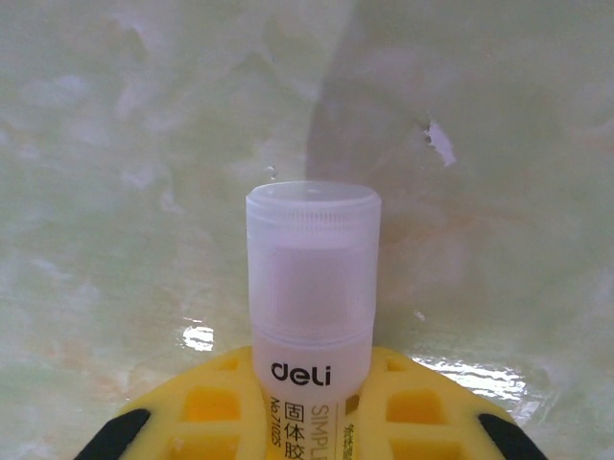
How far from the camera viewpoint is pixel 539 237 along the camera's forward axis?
8.6 centimetres

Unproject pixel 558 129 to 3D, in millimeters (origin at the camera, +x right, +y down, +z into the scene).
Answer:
(54, -21, 80)

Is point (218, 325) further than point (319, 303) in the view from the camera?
Yes

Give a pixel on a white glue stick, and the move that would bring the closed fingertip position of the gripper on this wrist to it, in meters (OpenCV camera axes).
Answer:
(312,278), offset (0.000, -0.021, -0.029)

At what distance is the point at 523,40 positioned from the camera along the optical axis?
0.08 m

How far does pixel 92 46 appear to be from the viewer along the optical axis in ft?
0.25

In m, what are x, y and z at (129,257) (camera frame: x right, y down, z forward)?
(-0.042, 0.007, 0.089)

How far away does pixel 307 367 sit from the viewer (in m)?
0.07

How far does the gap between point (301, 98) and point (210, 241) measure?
38 mm

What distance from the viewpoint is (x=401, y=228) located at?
86 millimetres

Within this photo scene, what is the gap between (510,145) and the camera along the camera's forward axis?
8.1 centimetres

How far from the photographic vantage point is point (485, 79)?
3.06 inches

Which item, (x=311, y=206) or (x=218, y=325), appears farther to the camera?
(x=218, y=325)

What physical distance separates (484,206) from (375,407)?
50 millimetres

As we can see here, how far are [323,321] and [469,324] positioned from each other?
4.5 centimetres

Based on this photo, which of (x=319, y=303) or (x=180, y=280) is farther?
(x=180, y=280)

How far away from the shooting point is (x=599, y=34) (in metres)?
0.07
